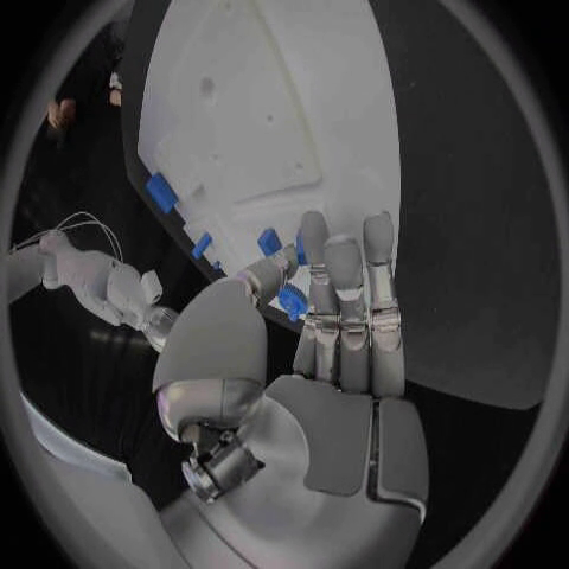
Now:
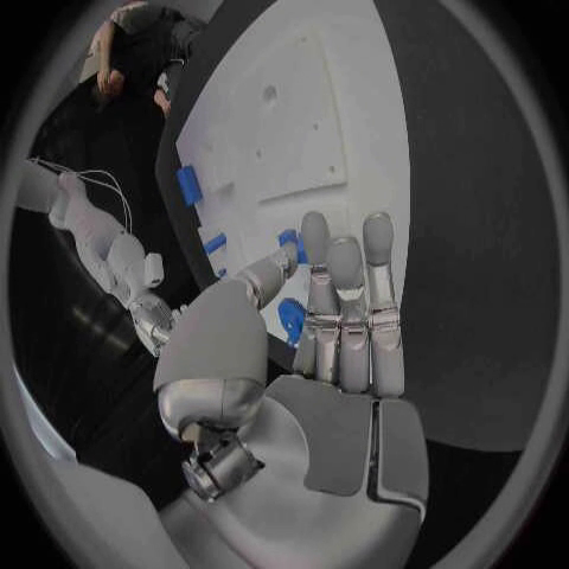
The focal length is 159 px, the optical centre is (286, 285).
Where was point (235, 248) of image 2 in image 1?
[223, 246]
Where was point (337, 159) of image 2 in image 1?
[304, 156]
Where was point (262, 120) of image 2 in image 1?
[210, 121]
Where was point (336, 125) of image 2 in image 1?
[295, 112]
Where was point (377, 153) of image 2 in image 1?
[356, 139]
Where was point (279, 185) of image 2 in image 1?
[246, 189]
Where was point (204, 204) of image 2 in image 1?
[182, 206]
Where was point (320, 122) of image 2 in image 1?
[275, 113]
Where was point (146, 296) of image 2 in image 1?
[152, 312]
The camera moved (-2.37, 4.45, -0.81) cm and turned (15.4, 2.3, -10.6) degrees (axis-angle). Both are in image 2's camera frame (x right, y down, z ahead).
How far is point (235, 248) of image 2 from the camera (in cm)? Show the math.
Same point in image 1: (223, 246)
Lens distortion: too large to triangulate
Estimated depth: about 26.4 cm
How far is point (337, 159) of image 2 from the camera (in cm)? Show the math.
Same point in image 1: (304, 156)
Lens distortion: too large to triangulate
Estimated depth: about 10.9 cm
